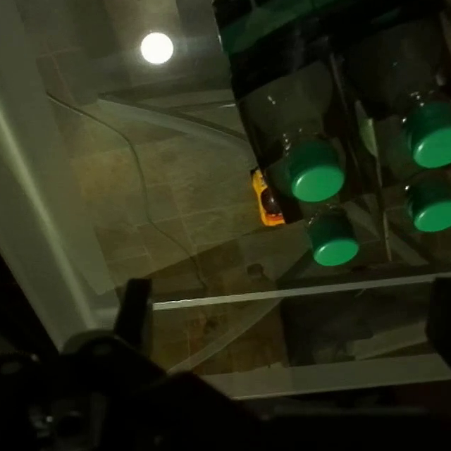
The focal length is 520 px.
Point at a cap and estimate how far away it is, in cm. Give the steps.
Position in the image: (436, 144)
Edges: (418, 101), (450, 164)
Apparent span = √((450 − 418)² + (164 − 101)²) = 71 px
Real span ≈ 3.2 cm
Depth = focal length × real span ÷ apparent span = 520 × 3.2 ÷ 71 = 23.4 cm
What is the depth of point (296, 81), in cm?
24.9
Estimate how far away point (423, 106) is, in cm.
23.3
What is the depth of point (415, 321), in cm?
74.4
